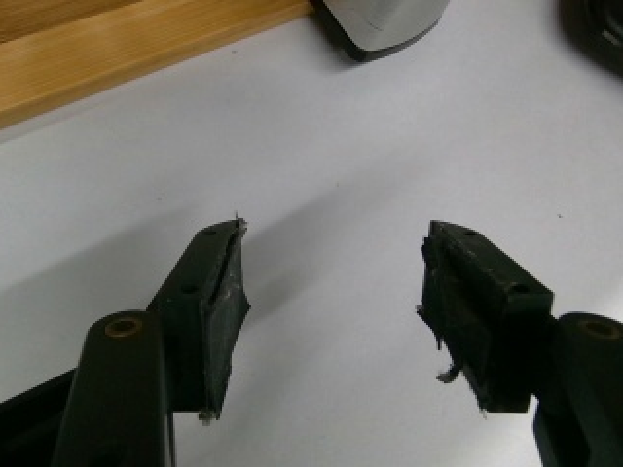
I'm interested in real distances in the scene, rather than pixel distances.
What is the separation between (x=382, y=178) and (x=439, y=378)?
0.081 metres

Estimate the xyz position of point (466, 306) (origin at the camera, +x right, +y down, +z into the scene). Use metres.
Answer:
(0.030, 0.014, 0.082)

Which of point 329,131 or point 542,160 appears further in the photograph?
point 542,160

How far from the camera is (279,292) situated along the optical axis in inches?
5.88

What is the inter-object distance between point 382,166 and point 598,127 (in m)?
0.132

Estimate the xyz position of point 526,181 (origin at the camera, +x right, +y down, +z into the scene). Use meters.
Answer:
(0.099, -0.024, 0.197)

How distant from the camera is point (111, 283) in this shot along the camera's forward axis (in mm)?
132

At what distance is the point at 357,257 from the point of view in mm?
162

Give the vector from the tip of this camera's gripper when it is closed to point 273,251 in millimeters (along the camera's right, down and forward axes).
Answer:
(-20, -1, 38)

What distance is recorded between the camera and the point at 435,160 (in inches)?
7.18

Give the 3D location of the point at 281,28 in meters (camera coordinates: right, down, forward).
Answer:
(-0.012, -0.083, 0.170)

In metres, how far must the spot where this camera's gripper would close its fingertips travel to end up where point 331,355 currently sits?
0.052

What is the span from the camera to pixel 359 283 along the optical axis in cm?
16.0

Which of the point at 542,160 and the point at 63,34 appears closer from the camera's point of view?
the point at 63,34

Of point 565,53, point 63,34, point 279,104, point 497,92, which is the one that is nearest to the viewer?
point 63,34

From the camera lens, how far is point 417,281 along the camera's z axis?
168 mm

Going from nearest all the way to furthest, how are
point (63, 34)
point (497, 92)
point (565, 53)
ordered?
point (63, 34) < point (497, 92) < point (565, 53)

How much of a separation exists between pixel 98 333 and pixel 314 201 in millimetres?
104

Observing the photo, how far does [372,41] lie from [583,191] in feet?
0.430

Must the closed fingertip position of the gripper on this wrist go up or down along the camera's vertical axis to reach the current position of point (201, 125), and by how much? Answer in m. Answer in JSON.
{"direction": "up", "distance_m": 0.047}

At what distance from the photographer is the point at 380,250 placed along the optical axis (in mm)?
166

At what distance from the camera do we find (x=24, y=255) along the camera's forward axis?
125 millimetres

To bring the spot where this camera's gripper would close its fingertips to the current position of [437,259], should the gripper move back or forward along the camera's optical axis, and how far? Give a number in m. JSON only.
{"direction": "back", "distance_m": 0.019}

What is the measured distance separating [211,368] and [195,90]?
112 mm

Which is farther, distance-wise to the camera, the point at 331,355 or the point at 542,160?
the point at 542,160

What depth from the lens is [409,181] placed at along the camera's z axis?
0.176 metres

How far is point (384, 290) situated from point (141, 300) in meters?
0.087
